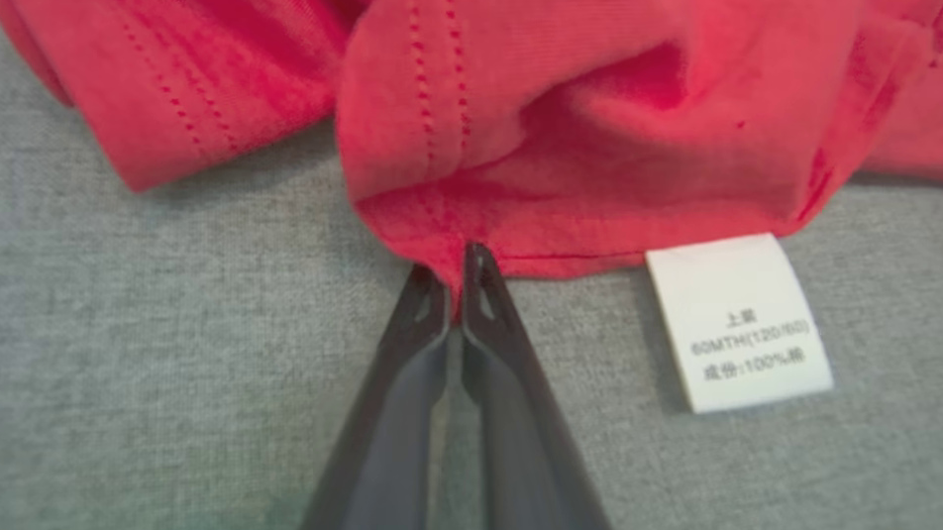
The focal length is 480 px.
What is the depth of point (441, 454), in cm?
8.3
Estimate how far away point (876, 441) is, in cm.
9.9
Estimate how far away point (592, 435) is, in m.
0.088
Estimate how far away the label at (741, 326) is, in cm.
9.1
